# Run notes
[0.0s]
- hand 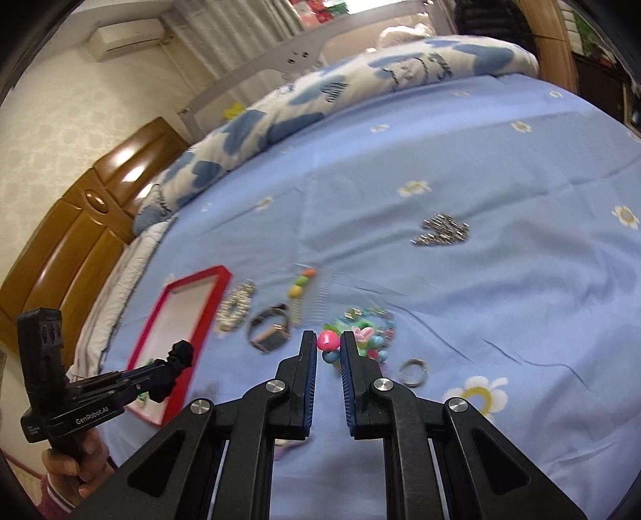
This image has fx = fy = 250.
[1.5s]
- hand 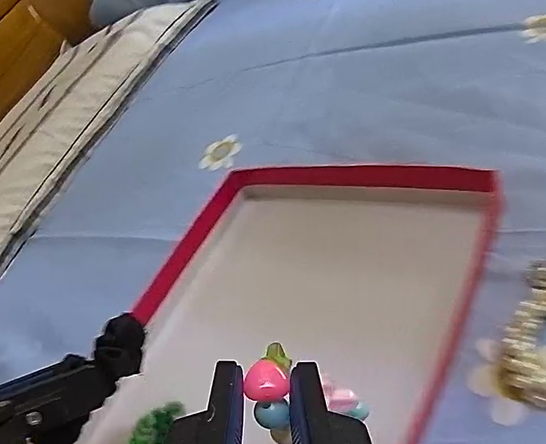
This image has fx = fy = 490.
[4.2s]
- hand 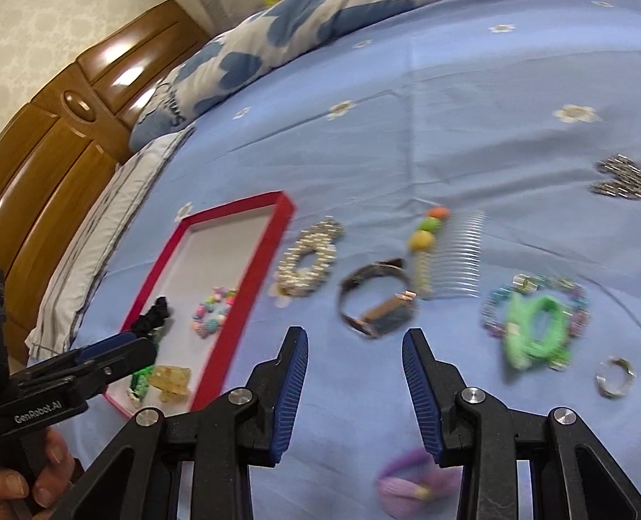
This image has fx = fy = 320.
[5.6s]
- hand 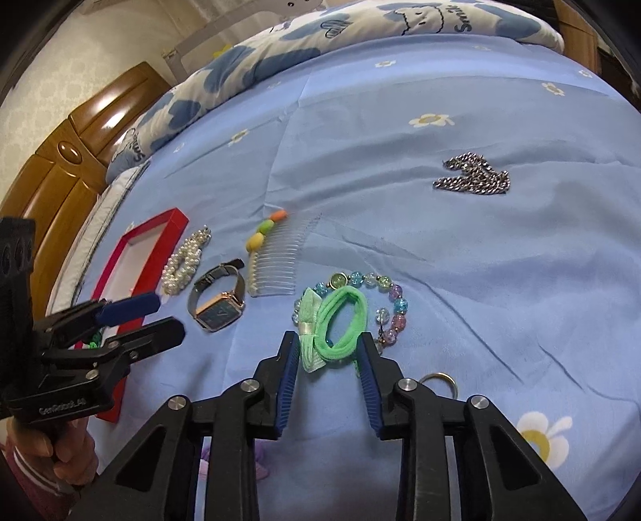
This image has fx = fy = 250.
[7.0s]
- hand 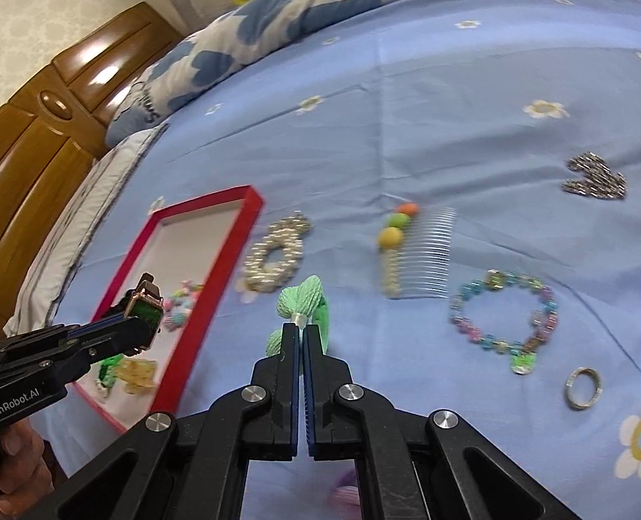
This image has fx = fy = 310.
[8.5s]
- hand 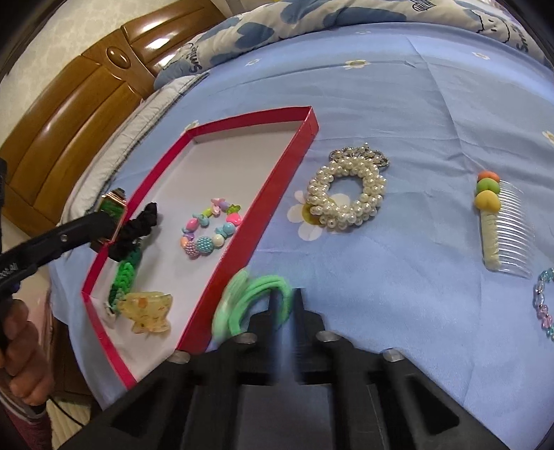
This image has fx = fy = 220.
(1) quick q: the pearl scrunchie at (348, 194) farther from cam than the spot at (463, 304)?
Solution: yep
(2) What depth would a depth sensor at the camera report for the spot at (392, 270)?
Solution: about 110 mm
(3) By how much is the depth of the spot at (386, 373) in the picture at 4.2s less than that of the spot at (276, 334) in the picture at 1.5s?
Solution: 94 mm
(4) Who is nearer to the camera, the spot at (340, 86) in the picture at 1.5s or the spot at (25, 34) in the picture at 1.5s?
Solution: the spot at (340, 86) in the picture at 1.5s
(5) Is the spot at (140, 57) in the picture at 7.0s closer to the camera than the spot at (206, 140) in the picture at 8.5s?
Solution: nope
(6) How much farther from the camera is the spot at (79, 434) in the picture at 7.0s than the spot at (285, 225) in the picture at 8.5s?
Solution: 87 mm
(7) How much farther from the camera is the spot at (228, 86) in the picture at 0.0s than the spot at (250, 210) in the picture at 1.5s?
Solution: 833 mm
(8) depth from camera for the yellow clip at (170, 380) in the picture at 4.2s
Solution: about 260 mm
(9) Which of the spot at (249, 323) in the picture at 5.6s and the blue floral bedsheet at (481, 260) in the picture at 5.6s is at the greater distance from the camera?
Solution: the spot at (249, 323) in the picture at 5.6s
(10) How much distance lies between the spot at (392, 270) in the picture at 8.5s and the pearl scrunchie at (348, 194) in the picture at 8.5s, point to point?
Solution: about 64 mm
